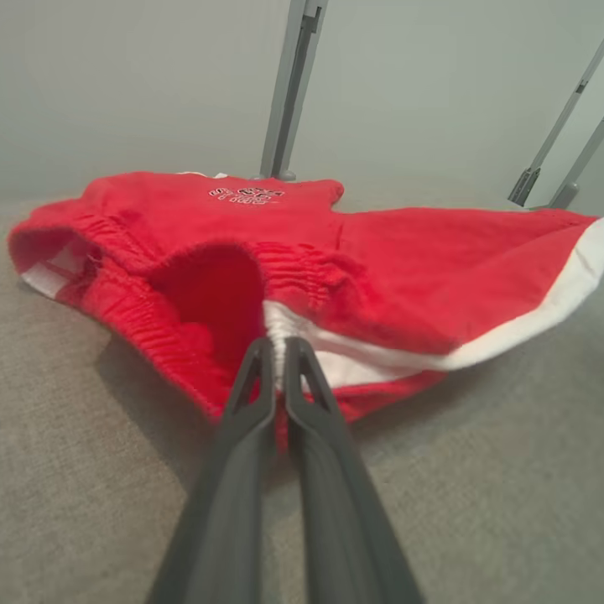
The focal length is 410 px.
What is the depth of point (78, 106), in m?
0.51
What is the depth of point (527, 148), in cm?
119.5
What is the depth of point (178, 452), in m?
0.15
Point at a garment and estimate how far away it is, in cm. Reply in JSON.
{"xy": [170, 286], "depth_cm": 16.4}
